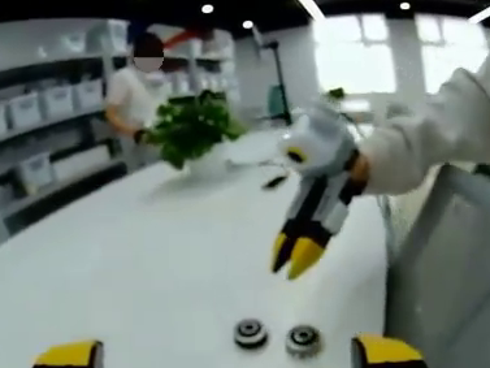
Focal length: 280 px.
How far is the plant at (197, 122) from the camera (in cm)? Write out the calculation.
Physical size ≈ 28.3 cm
Endpoints: (155, 145), (226, 107)
Size in pixels = √((226 - 155)² + (145 - 107)²) = 81 px
Distance from the camera = focal length × physical size / size in pixels = 280 × 28.3 / 81 = 97.8 cm
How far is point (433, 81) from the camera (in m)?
3.405
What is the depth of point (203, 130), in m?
0.900
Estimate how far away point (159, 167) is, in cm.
145.1
